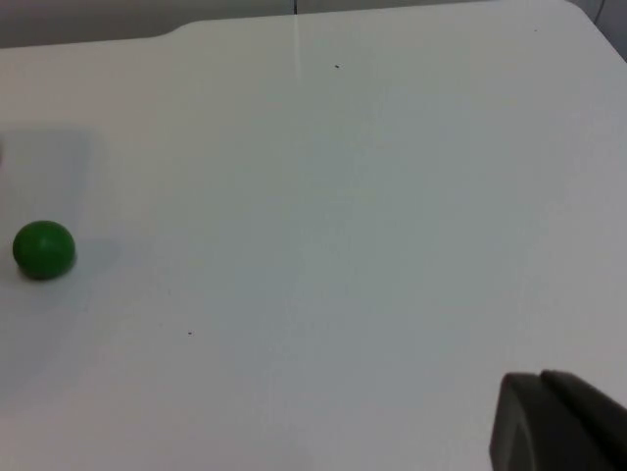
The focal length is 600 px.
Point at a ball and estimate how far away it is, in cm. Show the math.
Position in the image: (45, 249)
Edge pixels: (43, 220), (43, 280)
Span in pixels = 280 - 220 = 60 px
Real span: about 4.7 cm
Distance = focal length * real span / span in pixels = 600 * 4.7 / 60 = 47.0 cm
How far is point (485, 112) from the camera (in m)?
0.63
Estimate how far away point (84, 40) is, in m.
0.76
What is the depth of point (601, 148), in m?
0.59
